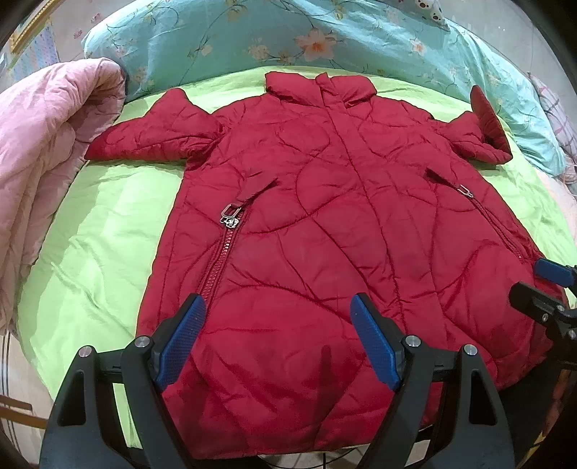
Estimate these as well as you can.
Input: For this image, is the camera closer to the red quilted coat seen at column 324, row 224 or not, when compared with the lime-green sheet seen at column 101, row 231?
Output: Yes.
Input: For this image, is the camera closer to pixel column 439, row 112 or not, when compared with pixel column 311, row 224?
Output: No.
Input: For this image, is the camera closer to pixel column 188, row 248 or not, when compared with pixel column 344, row 419?
Output: No.
Input: For this image, is the camera closer to pixel column 337, row 288 or not, when compared with pixel column 197, row 217?
Output: Yes.
Input: how far away is the lime-green sheet seen at column 101, row 231 from the red quilted coat seen at column 324, row 224
[inches]
Output: 12.8 in.
Input: How far is pixel column 334, row 143 from where the picture was taken, in inches?
Output: 12.4 in.
Input: how far is it pixel column 439, row 112 to pixel column 337, row 288
[inches]
Output: 23.3 in.
